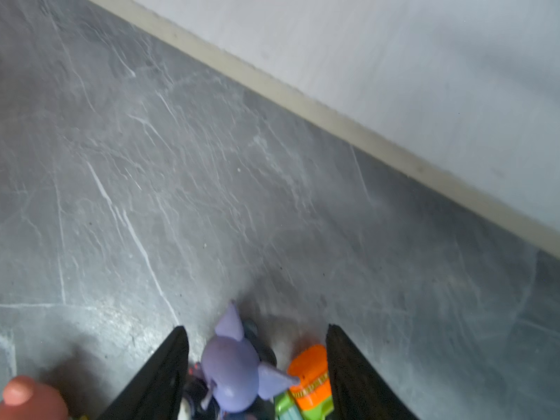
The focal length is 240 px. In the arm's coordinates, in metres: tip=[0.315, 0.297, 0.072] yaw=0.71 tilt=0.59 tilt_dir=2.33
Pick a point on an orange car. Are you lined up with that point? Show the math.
Orange car: at (310, 375)
Going straight down, the gripper lands at: (256, 298)
Error right in the picture ≈ 0.029 m
Error up in the picture ≈ -0.031 m
Picture right, in the arm's axes = (cos(yaw), sin(yaw)) = (cos(0.71), sin(0.71)) = (0.758, 0.652)
Picture up, in the arm's axes = (-sin(yaw), cos(yaw)) = (-0.652, 0.758)
Move = error right × picture right + error up × picture up = 0.029 × (0.758, 0.652) + (-0.031) × (-0.652, 0.758) = (0.042, -0.005) m
Target = tip + move = (0.315, 0.297) + (0.042, -0.005) = (0.357, 0.292) m
Distance to move = √(0.042² + (-0.005)²) = 0.042 m
Lined up (within 0.02 m)? 0.042 ≥ 0.02, so no
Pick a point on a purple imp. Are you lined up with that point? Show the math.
Purple imp: at (233, 371)
Going straight down, the gripper lands at: (256, 298)
Error right in the picture ≈ -0.012 m
Error up in the picture ≈ -0.026 m
Picture right, in the arm's axes = (cos(yaw), sin(yaw)) = (cos(0.71), sin(0.71)) = (0.758, 0.652)
Picture up, in the arm's axes = (-sin(yaw), cos(yaw)) = (-0.652, 0.758)
Move = error right × picture right + error up × picture up = -0.012 × (0.758, 0.652) + (-0.026) × (-0.652, 0.758) = (0.008, -0.028) m
Target = tip + move = (0.315, 0.297) + (0.008, -0.028) = (0.323, 0.269) m
Distance to move = √(0.008² + (-0.028)²) = 0.029 m
Lined up (within 0.02 m)? 0.029 ≥ 0.02, so no
